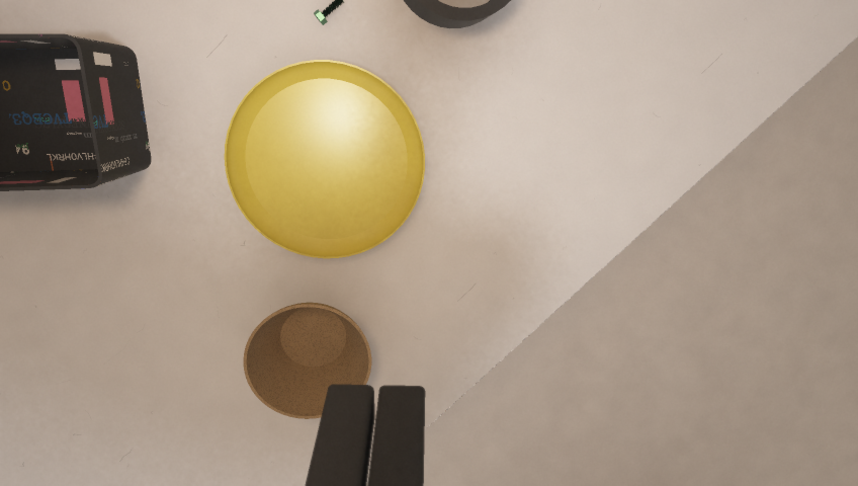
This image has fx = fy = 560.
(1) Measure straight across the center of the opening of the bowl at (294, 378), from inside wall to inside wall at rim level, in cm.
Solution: 9.2
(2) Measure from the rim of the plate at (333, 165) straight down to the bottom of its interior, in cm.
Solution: 1.2
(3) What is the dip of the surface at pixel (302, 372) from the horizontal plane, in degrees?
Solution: 64
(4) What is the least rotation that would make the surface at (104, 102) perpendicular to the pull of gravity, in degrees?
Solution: 90
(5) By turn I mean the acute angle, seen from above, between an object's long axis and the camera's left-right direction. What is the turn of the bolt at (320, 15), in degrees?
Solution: 38
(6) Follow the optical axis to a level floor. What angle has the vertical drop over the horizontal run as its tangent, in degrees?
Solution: 74
